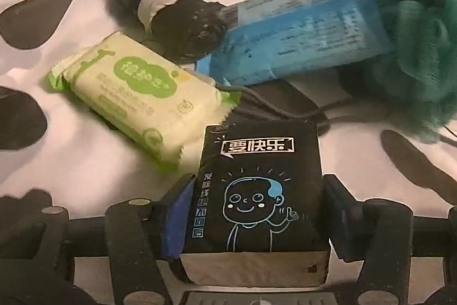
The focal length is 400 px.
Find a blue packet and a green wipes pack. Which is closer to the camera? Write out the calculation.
Blue packet: at (301, 31), depth ≈ 24.9 cm
Green wipes pack: at (141, 95), depth ≈ 21.4 cm
Compare the depths: 21.4 < 24.9
Closer: green wipes pack
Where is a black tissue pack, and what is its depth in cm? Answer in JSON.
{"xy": [258, 196], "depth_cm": 12.6}
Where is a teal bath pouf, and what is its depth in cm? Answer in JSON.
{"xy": [445, 36], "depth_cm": 19.6}
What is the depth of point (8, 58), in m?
0.23
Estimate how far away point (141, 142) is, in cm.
20.5
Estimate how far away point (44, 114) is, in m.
0.21
